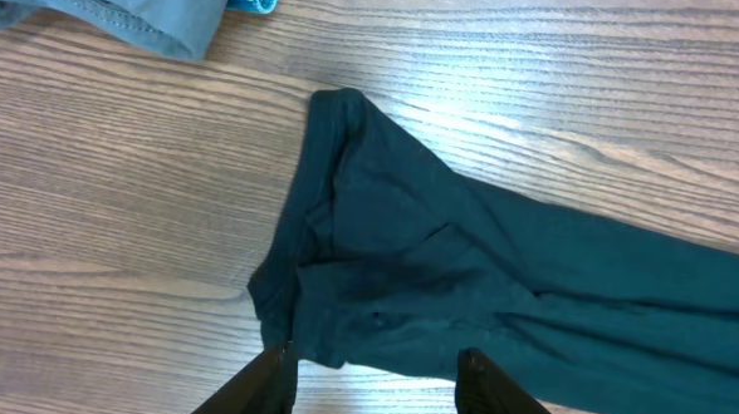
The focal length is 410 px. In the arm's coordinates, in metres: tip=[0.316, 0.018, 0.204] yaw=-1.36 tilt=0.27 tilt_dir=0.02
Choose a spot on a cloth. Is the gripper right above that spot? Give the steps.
Cloth: at (424, 265)
Spot straight below the gripper: (363, 212)
Error right in the image ≈ 0.046 m
Error up in the image ≈ -0.040 m
Image right, in the arm's axes = (cos(yaw), sin(yaw)) = (cos(-1.36), sin(-1.36)) = (0.209, -0.978)
Image up, in the arm's axes = (-sin(yaw), cos(yaw)) = (0.978, 0.209)
Move = error right × image right + error up × image up = 0.046 × (0.209, -0.978) + (-0.040) × (0.978, 0.209) = (-0.030, -0.053) m
New position = tip + move = (0.316, 0.018) + (-0.030, -0.053) = (0.286, -0.035) m
Length of the move = √((-0.030)² + (-0.053)²) = 0.061 m
Lined up (within 0.02 m)? 0.061 ≥ 0.02, so no
